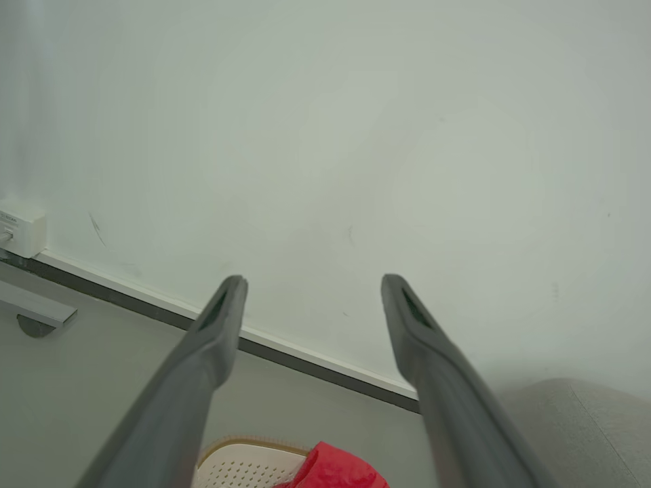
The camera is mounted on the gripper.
The depth of pixel (308,46) is 51 cm.
Measured from the camera, the wall at (305,135) is 56 cm away.
The photo places pixel (416,186) at a depth of 60 cm.
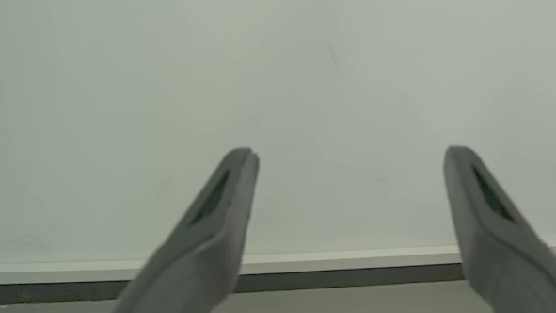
The depth of pixel (337,122) is 56 cm.
Measured from the camera, pixel (309,245) is 67 cm away.
The photo places pixel (187,292) at a depth of 8 cm.
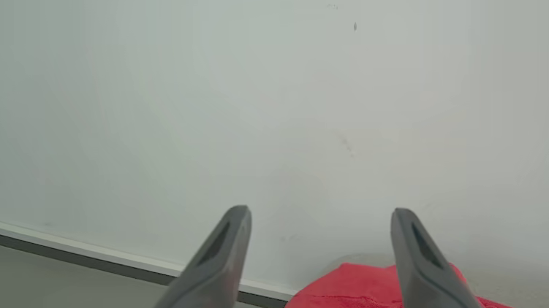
The depth of pixel (546,166) is 47 cm.
Measured from the camera, pixel (184,174) is 65 cm away.
The photo places pixel (213,192) at a depth of 65 cm.
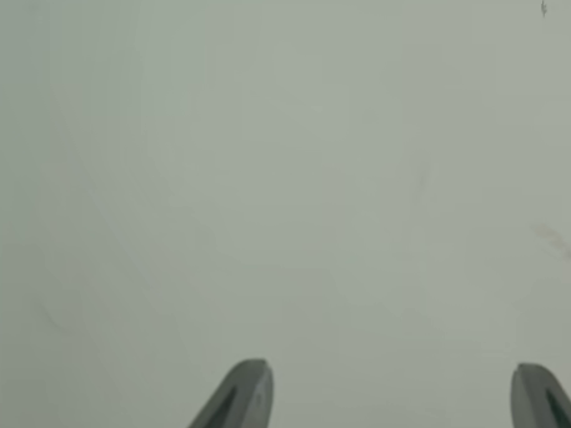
The depth of the plain white wall at (352,95) is 47 cm.
Measured from the camera, pixel (170,255) is 53 cm away.
The photo places pixel (210,56) at a depth of 49 cm.
